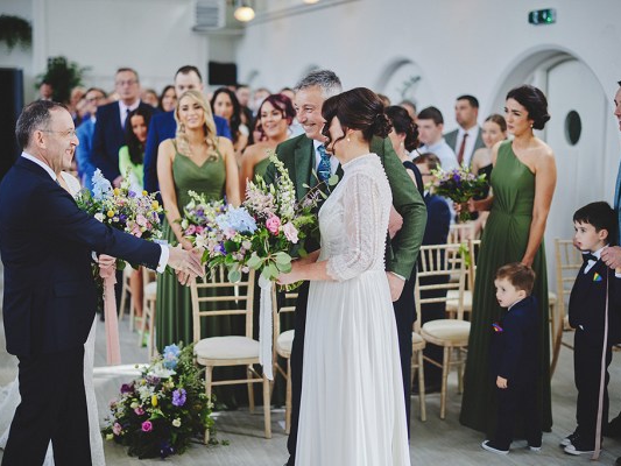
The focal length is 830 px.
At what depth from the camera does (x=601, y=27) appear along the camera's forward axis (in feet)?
22.9

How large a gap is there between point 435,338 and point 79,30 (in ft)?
42.9

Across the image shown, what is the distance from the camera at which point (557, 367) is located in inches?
255

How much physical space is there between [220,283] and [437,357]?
6.32ft

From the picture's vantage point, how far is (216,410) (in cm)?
544

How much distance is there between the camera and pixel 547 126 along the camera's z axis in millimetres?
8296

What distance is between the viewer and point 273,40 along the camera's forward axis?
15.1 metres

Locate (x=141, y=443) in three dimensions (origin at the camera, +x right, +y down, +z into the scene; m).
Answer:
(-0.94, 1.17, 4.62)

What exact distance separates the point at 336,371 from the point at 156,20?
1472 centimetres

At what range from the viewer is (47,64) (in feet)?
53.0

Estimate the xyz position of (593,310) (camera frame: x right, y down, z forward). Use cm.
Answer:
(158, 43, 465)

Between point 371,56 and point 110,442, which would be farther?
point 371,56

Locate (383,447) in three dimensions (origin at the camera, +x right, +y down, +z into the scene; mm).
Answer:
(304, 890, 3434)

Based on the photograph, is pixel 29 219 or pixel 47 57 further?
pixel 47 57

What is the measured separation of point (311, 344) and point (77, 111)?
1042 cm

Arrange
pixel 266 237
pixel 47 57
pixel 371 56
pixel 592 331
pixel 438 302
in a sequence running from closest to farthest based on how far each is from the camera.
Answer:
pixel 266 237 → pixel 592 331 → pixel 438 302 → pixel 371 56 → pixel 47 57

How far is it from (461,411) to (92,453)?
7.54ft

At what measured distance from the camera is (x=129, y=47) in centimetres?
1671

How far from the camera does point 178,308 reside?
5452 mm

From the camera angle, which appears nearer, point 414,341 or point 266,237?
point 266,237

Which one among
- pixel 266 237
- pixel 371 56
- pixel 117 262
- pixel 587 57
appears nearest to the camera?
pixel 266 237

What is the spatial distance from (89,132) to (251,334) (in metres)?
4.63

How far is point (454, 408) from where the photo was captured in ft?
18.3
